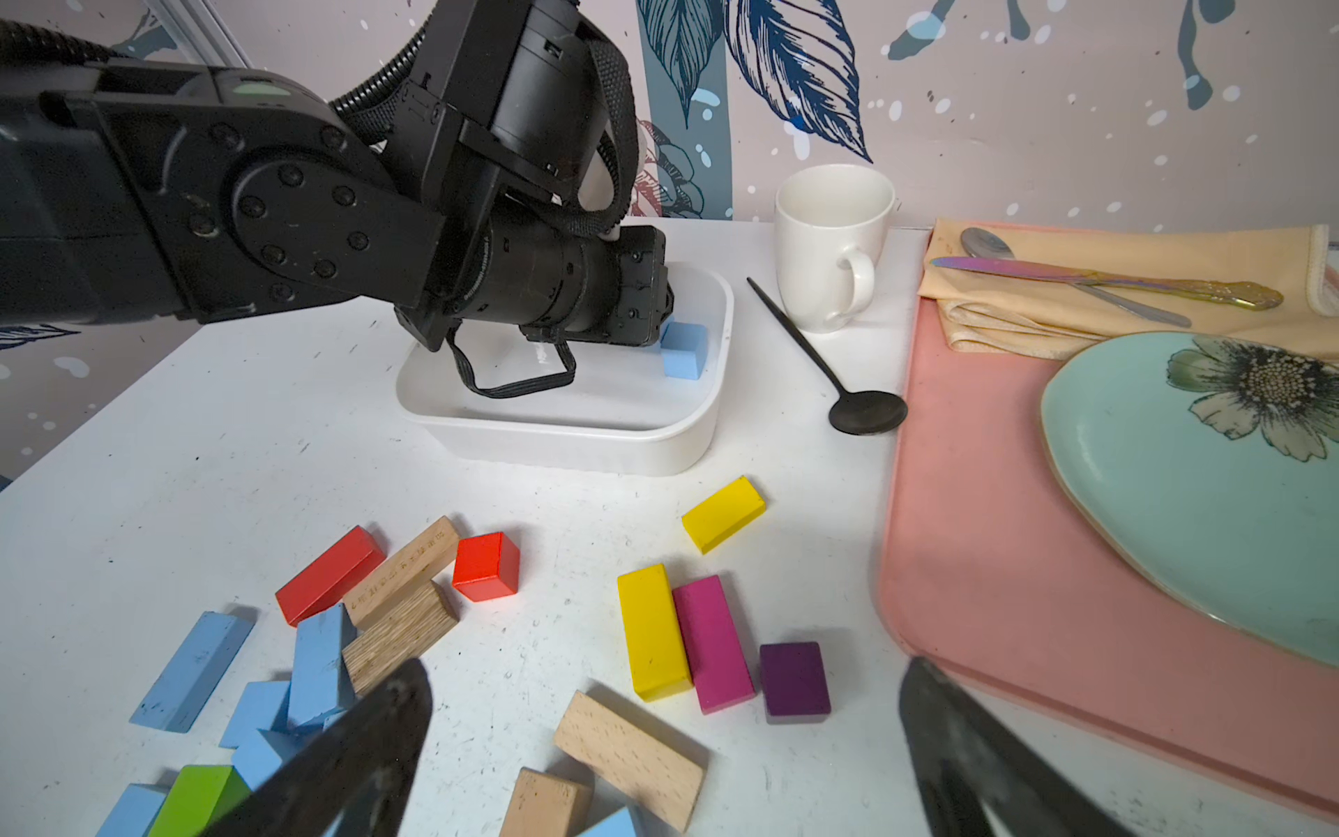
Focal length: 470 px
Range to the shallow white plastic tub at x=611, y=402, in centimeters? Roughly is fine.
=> Approximately 38 cm.
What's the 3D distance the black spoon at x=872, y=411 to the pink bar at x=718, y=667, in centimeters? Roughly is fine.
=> It comes to 19 cm.
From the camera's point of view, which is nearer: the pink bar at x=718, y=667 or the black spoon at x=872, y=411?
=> The pink bar.
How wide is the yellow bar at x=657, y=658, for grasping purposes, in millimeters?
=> Probably around 28 mm.
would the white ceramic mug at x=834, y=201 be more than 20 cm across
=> no
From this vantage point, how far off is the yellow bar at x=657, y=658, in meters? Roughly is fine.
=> The camera is 0.24 m from the yellow bar at x=657, y=658.
